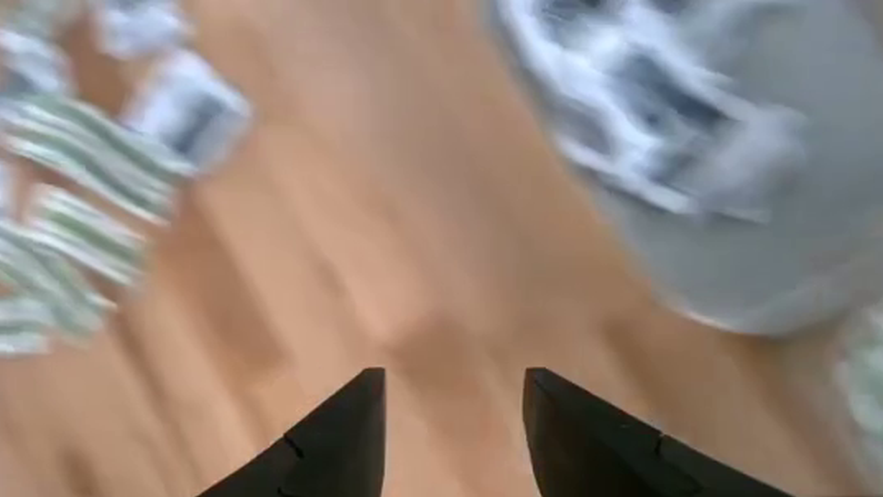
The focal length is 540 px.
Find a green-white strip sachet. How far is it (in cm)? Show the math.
Pixel: (69, 227)
Endpoints: (74, 259), (100, 211)
Apparent span = √((100 − 74)² + (259 − 211)²) = 55 px
True span ≈ 3.2 cm
Depth = focal length × true span / apparent span = 540 × 3.2 / 55 = 31.4 cm
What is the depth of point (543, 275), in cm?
24.4
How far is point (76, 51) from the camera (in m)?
0.30
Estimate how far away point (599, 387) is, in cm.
23.9
